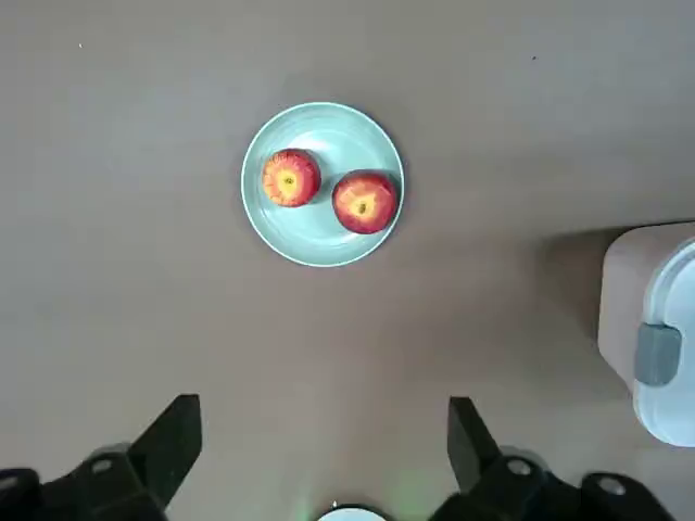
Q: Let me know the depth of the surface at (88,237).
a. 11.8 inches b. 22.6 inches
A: b. 22.6 inches
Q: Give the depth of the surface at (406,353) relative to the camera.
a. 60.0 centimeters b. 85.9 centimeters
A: a. 60.0 centimeters
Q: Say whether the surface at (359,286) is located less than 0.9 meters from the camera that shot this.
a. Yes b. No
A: a. Yes
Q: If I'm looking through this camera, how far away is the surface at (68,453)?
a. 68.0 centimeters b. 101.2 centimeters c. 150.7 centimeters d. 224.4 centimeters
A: a. 68.0 centimeters
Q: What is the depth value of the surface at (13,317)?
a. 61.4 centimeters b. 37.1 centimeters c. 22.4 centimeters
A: a. 61.4 centimeters
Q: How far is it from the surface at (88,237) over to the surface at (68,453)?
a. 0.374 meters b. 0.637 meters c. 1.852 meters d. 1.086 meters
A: a. 0.374 meters
